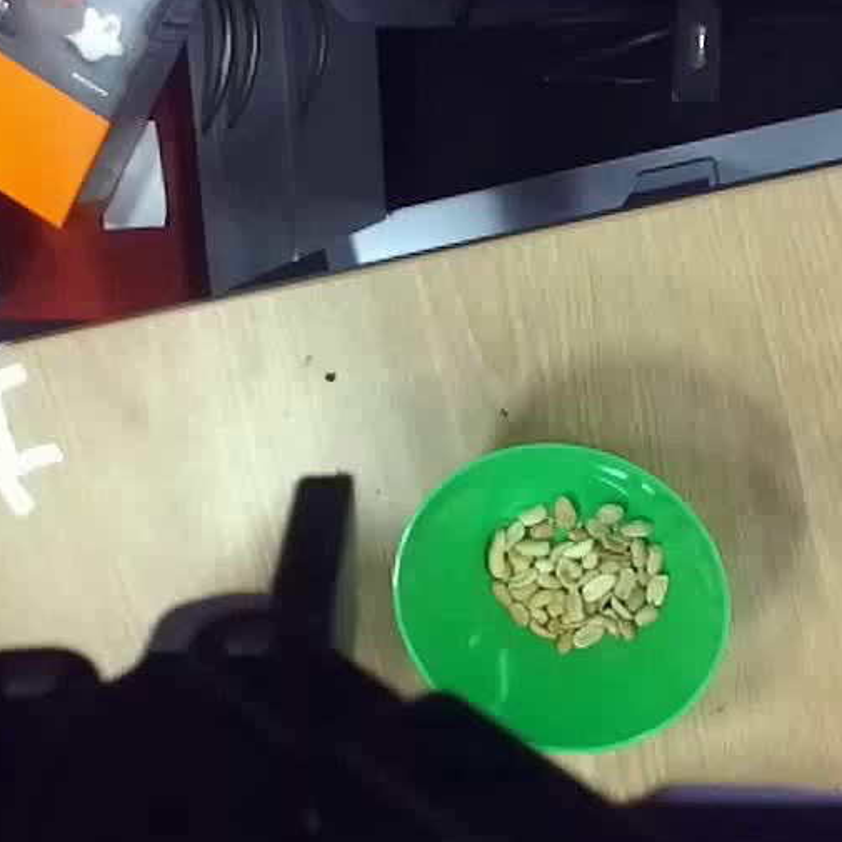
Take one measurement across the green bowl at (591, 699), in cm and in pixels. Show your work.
Actual span ≈ 16.0 cm
Edges: (420, 508), (709, 679)
Apparent span = √((709 - 420)² + (679 - 508)²) = 336 px
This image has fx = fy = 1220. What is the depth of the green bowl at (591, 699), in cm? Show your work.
Distance from the camera = focal length · actual span / apparent span = 1220 · 16.0 / 336 = 58.1 cm
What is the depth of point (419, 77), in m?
1.394
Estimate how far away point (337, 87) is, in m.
1.195
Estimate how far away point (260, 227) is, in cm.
103.4
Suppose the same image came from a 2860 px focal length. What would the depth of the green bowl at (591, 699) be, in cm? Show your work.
Distance from the camera = focal length · actual span / apparent span = 2860 · 16.0 / 336 = 136.2 cm
